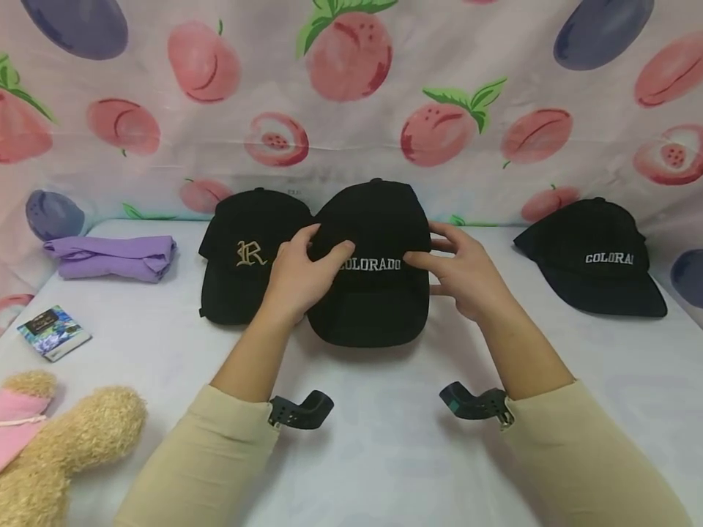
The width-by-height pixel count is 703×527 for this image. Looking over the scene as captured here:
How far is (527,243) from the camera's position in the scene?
0.643 meters

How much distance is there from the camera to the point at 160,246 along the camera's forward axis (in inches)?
21.16

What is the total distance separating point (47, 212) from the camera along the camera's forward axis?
0.536 meters

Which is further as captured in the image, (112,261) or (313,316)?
(112,261)

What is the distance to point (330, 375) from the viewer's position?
1.450 feet

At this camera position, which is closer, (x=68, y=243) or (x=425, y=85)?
(x=425, y=85)

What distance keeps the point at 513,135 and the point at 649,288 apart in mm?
353

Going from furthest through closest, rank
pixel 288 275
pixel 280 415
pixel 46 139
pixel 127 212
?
1. pixel 127 212
2. pixel 46 139
3. pixel 288 275
4. pixel 280 415

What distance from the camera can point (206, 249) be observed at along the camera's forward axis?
0.553 metres

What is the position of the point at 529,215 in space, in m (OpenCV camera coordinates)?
(0.336, -0.100, 0.688)

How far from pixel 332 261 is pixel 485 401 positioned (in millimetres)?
214

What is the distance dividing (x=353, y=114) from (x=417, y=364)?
1.274 feet

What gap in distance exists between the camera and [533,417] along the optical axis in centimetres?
30.6

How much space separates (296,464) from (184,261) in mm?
396

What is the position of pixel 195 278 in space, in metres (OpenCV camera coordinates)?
(-0.255, 0.028, 0.560)

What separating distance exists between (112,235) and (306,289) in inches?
18.71

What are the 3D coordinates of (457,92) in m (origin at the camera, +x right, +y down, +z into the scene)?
(0.139, -0.250, 0.474)

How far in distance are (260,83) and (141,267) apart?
1.131 feet

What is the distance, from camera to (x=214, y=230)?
1.819 ft

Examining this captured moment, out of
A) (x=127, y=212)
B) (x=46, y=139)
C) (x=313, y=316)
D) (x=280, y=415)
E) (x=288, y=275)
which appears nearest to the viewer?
(x=280, y=415)

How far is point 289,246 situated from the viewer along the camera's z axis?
1.293 ft

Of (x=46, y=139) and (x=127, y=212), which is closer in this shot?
(x=46, y=139)

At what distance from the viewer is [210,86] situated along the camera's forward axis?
1.448ft
